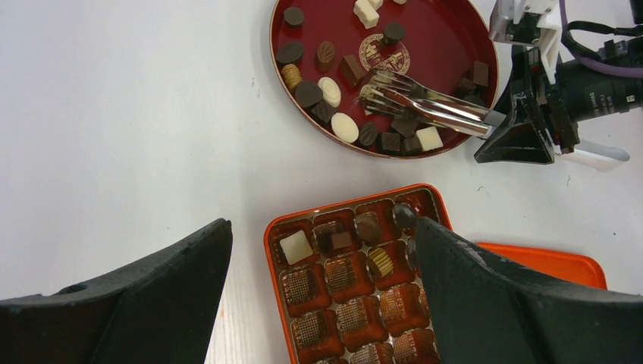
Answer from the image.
> If this photo were printed on thin paper, held up to a light and viewed from the back, on which side would the red plate at (447, 42) be: left or right?
left
> With columns numbered from the right edge, is the column shift that would bring the red plate at (447, 42) to the centre positive or negative?
positive
